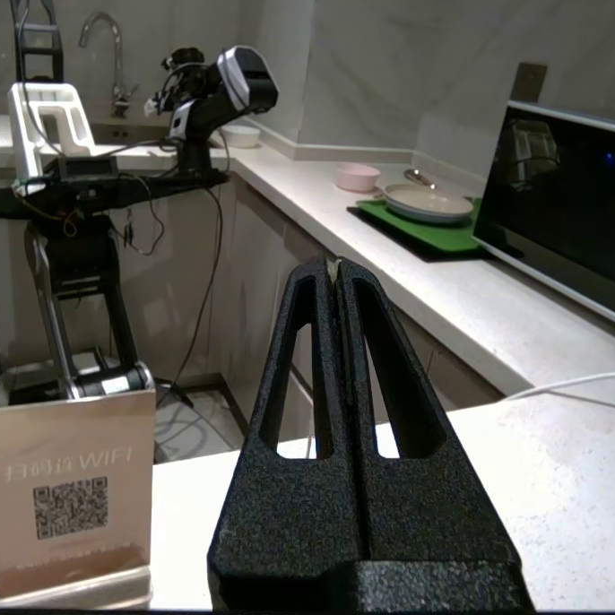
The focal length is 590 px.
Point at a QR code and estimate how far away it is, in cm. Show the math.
Location: (71, 505)
Edges: (35, 514), (107, 501)
Apparent span = √((107 - 35)² + (514 - 501)²) = 73 px
Actual span ≈ 4.3 cm
Depth = focal length × actual span / apparent span = 590 × 4.3 / 73 = 34.8 cm
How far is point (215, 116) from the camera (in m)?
1.31
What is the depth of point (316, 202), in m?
1.32
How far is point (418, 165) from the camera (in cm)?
177.6
